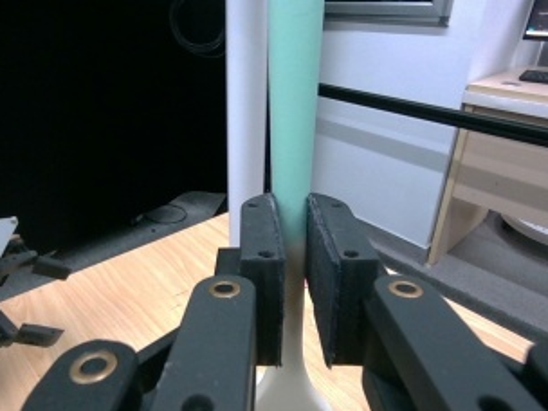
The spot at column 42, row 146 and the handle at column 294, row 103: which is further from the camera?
The spot at column 42, row 146
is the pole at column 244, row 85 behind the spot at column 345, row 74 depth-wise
No
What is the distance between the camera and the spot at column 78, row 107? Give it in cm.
134.0 centimetres
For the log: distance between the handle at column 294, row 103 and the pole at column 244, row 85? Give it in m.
0.098 metres
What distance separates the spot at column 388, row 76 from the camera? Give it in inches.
60.5 inches
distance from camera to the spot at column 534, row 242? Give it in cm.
186.1 centimetres
